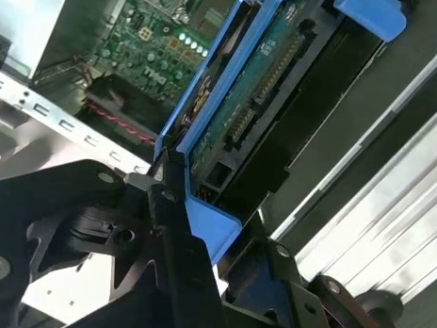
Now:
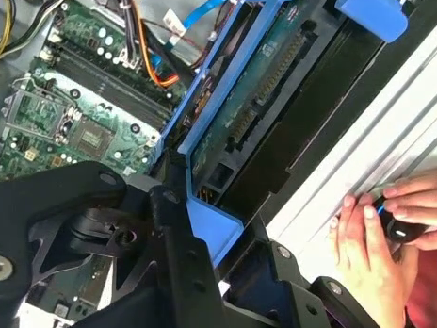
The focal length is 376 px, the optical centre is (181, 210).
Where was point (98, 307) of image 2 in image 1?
hidden
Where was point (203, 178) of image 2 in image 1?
moved
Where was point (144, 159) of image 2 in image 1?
hidden
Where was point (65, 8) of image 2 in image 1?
out of view
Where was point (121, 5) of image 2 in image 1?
out of view
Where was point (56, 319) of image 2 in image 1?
hidden
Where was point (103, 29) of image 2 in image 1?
out of view
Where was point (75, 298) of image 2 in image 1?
hidden
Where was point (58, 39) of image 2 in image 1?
out of view
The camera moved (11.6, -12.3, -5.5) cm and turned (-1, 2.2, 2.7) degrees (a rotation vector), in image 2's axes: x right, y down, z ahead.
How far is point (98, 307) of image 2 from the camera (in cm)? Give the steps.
Same point in image 1: hidden, so can't triangulate
Estimated depth ≈ 40.6 cm
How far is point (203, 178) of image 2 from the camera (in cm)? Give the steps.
Same point in image 1: it moved, so can't triangulate
Estimated depth ≈ 12.9 cm
